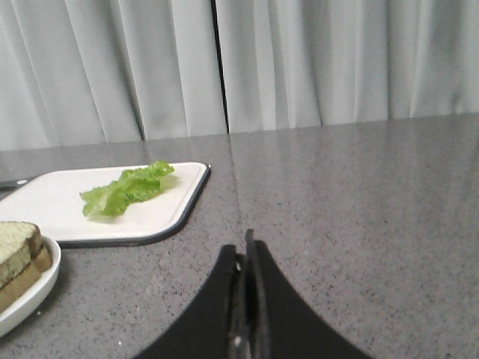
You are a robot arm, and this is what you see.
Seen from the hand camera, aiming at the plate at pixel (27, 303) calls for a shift down.
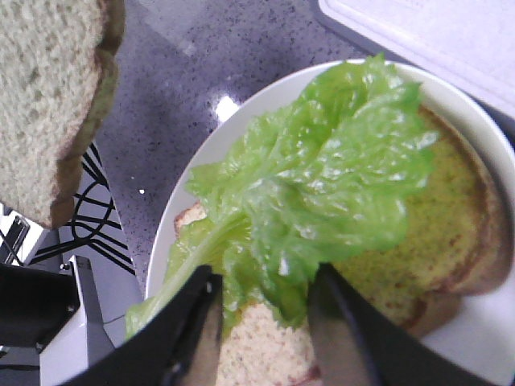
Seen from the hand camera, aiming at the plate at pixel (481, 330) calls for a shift down.
